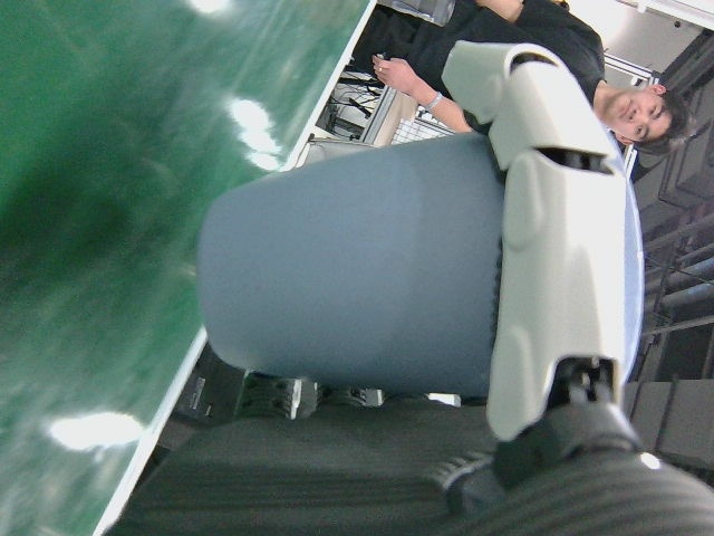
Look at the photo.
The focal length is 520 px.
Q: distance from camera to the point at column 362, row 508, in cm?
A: 8
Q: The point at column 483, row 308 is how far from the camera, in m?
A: 0.11
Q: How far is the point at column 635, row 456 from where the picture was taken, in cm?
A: 7
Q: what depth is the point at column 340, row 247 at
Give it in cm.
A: 12
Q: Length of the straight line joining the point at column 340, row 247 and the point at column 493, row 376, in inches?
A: 2
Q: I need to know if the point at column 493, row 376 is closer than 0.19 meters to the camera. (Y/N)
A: Y
